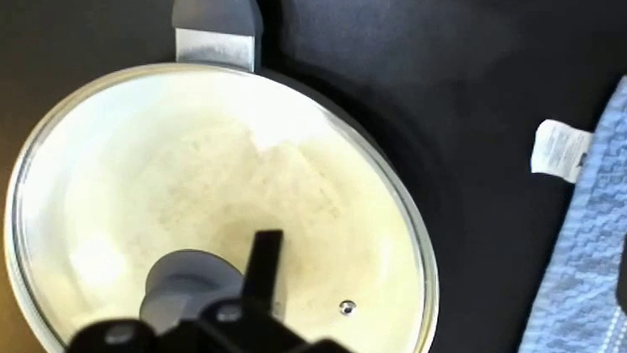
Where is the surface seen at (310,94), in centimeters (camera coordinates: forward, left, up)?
(34.4, 0.1, 4.5)

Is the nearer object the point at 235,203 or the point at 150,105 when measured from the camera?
the point at 150,105

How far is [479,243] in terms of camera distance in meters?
0.424

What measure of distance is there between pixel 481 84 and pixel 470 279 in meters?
0.140

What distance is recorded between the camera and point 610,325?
16.77 inches

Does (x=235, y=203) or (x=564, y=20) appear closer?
(x=564, y=20)

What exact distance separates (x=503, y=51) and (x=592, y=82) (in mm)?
58

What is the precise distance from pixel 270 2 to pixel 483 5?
13.0 centimetres

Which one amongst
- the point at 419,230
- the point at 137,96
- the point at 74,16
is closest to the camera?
the point at 419,230

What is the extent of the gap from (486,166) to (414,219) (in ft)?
0.323

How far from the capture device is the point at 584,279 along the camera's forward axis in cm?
41.6

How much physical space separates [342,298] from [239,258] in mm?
80

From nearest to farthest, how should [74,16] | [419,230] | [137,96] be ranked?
[419,230], [137,96], [74,16]

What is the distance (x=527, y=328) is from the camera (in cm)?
43.5

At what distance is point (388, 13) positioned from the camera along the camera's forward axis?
0.380 m

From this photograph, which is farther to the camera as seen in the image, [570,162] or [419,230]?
[570,162]

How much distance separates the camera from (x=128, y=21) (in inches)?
16.12

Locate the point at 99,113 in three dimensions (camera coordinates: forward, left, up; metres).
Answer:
(0.376, 0.127, 0.037)

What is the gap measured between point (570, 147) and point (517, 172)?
0.118ft

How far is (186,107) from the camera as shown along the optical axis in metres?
0.408

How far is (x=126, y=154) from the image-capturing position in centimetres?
42.8

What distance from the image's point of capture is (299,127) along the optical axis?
0.406 metres

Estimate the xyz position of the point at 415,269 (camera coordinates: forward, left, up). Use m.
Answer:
(0.359, -0.060, -0.055)
